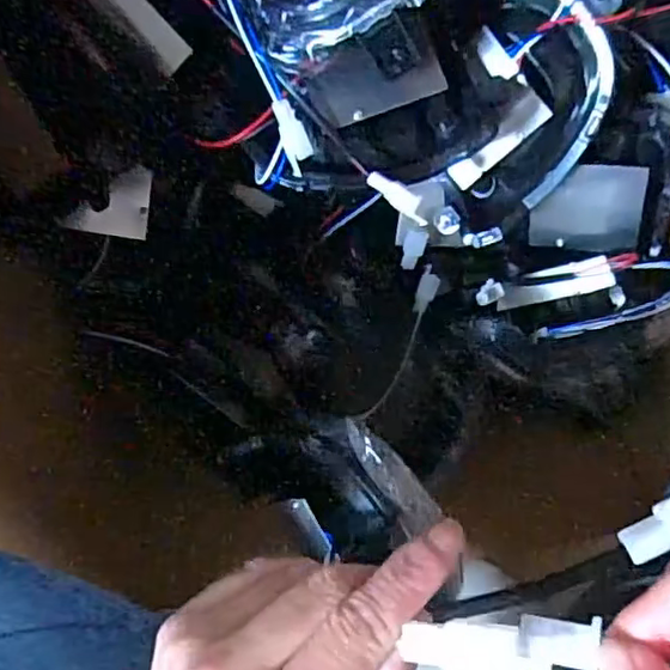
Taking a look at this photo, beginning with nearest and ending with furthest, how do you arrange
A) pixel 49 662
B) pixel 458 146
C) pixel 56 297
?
pixel 49 662 < pixel 458 146 < pixel 56 297

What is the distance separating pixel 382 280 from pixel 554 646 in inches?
14.06

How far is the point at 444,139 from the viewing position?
1.379ft

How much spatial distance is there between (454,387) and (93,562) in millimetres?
258

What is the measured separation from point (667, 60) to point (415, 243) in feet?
0.624

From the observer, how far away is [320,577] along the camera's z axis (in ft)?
0.648

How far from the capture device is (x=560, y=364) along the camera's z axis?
488 mm

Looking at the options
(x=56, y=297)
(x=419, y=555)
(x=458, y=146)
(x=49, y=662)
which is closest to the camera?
(x=419, y=555)

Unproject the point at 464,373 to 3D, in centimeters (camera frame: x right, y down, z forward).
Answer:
(9.2, 2.8, 50.3)

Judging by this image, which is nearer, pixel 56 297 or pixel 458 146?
pixel 458 146

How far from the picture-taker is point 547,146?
45.4 centimetres

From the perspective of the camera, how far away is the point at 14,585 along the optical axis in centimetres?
39.7

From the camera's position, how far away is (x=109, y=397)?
0.484m

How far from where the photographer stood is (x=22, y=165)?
456 millimetres

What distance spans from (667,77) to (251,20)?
0.840 feet

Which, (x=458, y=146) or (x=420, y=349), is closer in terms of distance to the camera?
(x=458, y=146)

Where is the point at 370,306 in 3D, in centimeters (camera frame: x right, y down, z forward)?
(2.5, -2.0, 51.3)

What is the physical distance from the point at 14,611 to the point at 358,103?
1.073ft

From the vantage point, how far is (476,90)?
1.371 ft

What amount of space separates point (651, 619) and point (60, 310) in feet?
1.348

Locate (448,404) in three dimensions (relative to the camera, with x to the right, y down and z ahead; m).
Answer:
(0.080, 0.049, 0.501)

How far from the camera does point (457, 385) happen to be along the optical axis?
50.2cm

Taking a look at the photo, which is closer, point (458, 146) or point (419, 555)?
point (419, 555)
